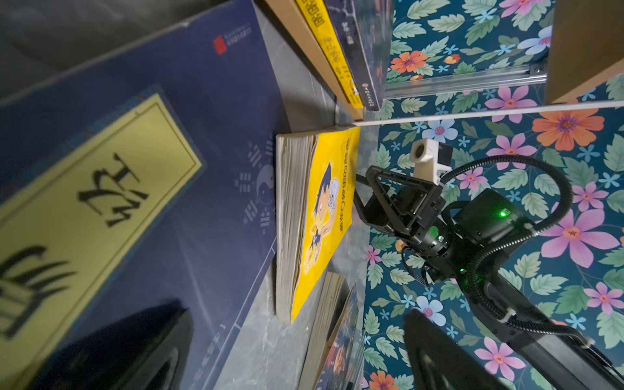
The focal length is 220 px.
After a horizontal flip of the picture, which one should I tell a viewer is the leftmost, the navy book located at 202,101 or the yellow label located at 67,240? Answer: the navy book
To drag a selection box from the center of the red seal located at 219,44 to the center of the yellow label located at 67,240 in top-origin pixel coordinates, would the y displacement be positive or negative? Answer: positive
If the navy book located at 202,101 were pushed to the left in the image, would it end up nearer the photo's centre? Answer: no
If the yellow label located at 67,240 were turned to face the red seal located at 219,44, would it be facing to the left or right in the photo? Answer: right
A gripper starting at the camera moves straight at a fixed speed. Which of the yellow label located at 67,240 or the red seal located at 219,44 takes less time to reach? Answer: the yellow label
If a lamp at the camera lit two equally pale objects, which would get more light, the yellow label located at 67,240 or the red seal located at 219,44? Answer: the yellow label
